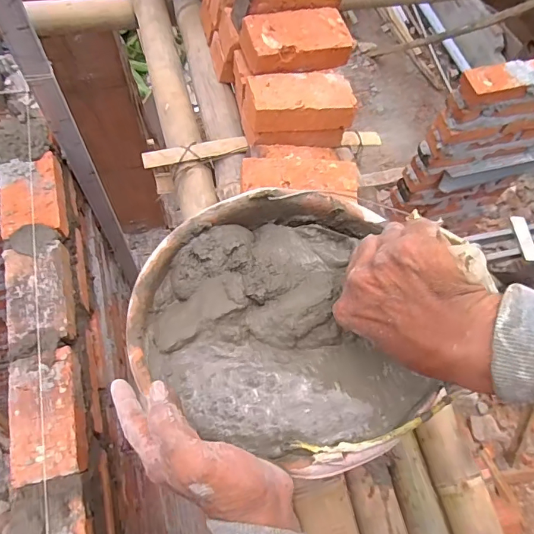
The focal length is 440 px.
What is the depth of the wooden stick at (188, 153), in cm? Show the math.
Edge pixels: (142, 161), (248, 144)
True span ≈ 16.6 cm
Span in the image = √((248 − 142)² + (161 − 144)²) = 107 px
Distance from the camera = focal length × true span / span in the image = 440 × 16.6 / 107 = 68.3 cm
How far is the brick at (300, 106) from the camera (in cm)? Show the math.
Edge pixels: (242, 106), (357, 101)
True span ≈ 16.9 cm
Span in the image = √((357 − 242)² + (106 − 101)²) = 115 px
Distance from the camera = focal length × true span / span in the image = 440 × 16.9 / 115 = 64.7 cm
